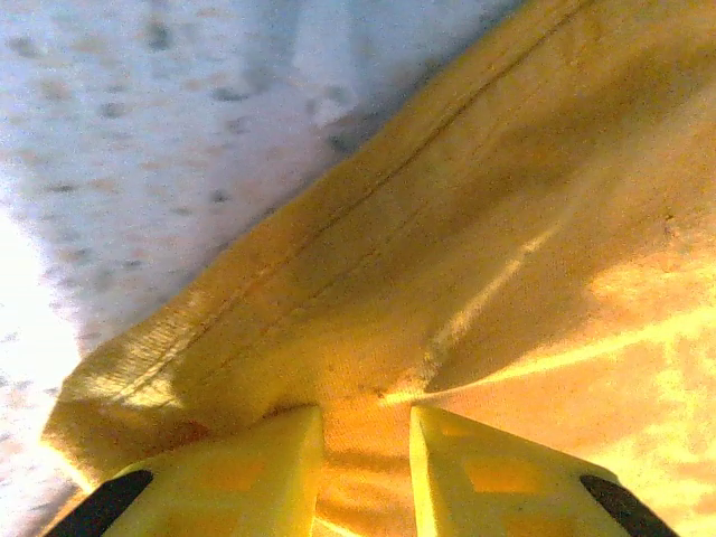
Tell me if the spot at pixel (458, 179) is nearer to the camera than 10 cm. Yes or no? Yes.
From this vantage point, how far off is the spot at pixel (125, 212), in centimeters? About 6.3 cm.
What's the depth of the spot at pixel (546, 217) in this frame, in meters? About 0.088 m.
